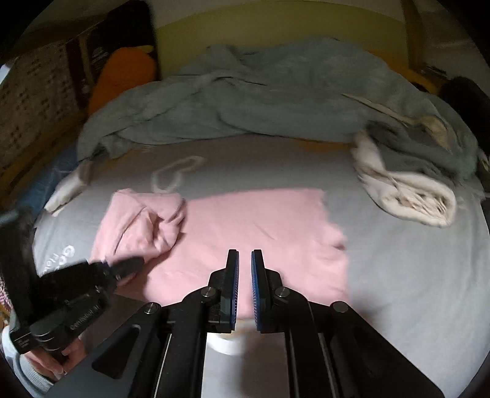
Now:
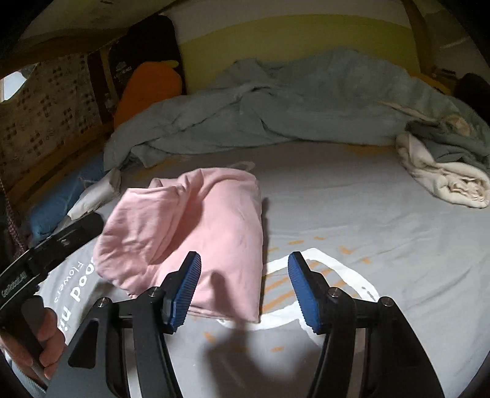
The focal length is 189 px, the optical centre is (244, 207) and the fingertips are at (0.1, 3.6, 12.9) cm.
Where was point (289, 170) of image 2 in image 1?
[231, 167]
